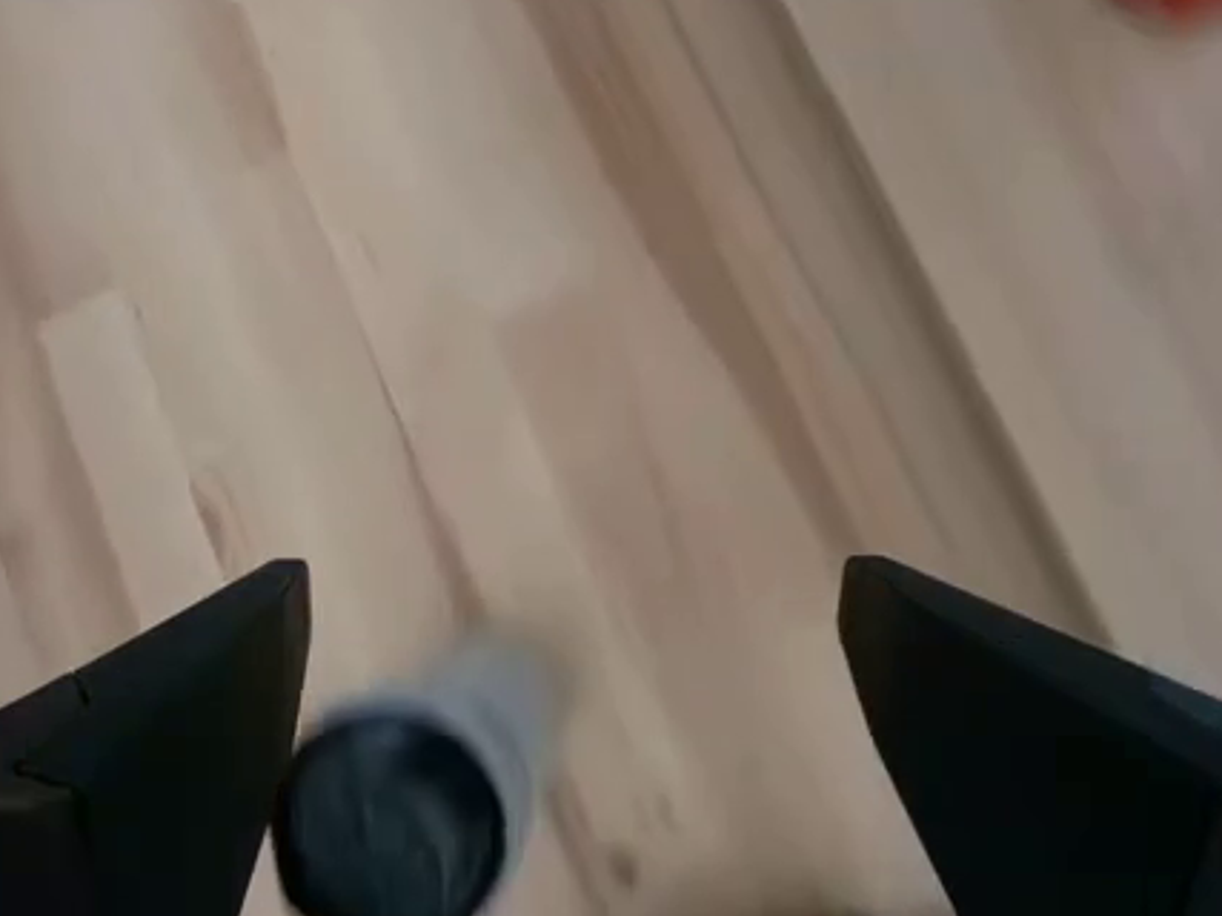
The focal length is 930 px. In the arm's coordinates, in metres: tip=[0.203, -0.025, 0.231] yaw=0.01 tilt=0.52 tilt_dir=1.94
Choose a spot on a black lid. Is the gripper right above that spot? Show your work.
Black lid: pixel (387, 825)
Where the gripper would land: (656, 557)
Offset right in the image ≈ -0.053 m
Offset up in the image ≈ -0.055 m
Image right, in the arm's axes = (cos(yaw), sin(yaw)) = (cos(0.01), sin(0.01)) = (1.000, 0.010)
Image up, in the arm's axes = (-sin(yaw), cos(yaw)) = (-0.010, 1.000)
Move = offset right × image right + offset up × image up = -0.053 × (1.000, 0.010) + (-0.055) × (-0.010, 1.000) = (-0.052, -0.056) m
Target = tip + move = (0.203, -0.025) + (-0.052, -0.056) = (0.151, -0.081) m
Distance to move = √((-0.052)² + (-0.056)²) = 0.076 m
Lined up (within 0.02 m)? 0.076 ≥ 0.02, so no
